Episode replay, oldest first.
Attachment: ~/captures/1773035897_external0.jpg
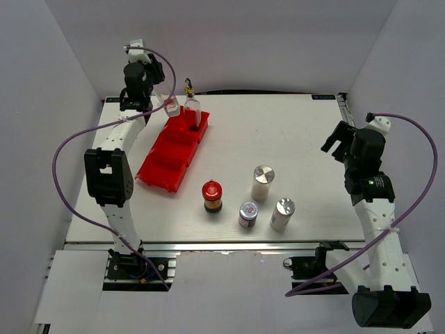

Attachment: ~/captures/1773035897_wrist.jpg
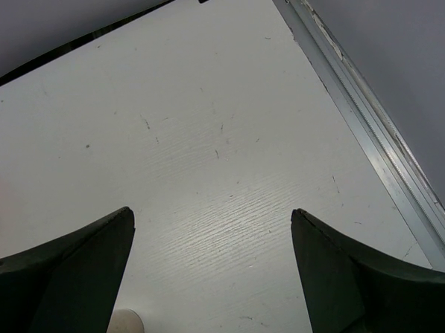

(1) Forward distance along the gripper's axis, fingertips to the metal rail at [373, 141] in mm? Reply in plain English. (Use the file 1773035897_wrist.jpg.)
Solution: Counting only the direction the gripper points, the metal rail at [373, 141] is ahead of the jaw tips by 226 mm.
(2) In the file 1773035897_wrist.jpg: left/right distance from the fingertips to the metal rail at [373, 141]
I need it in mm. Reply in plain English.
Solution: The arm's lateral step to align the jaws with the metal rail at [373, 141] is 217 mm to the right.
